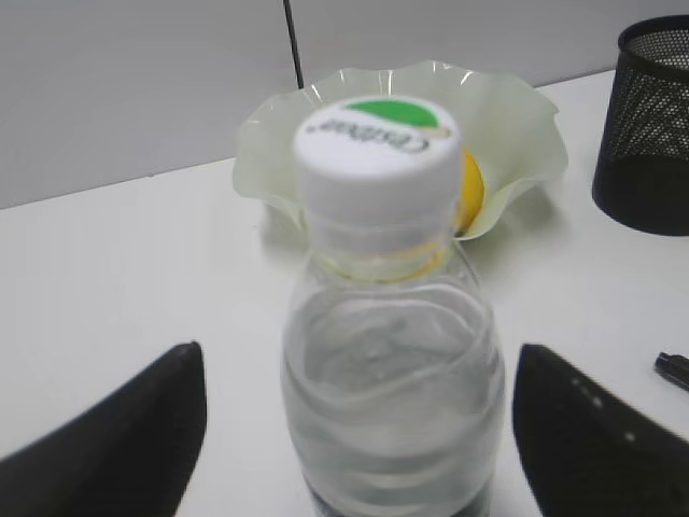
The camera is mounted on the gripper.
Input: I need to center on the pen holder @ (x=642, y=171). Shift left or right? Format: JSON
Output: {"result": "right"}
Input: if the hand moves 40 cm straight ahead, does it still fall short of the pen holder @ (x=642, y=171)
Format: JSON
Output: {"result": false}
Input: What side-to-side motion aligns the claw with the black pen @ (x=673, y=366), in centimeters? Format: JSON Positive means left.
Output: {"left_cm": -14}
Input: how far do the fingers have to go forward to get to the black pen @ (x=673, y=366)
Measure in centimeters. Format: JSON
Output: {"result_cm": 11}
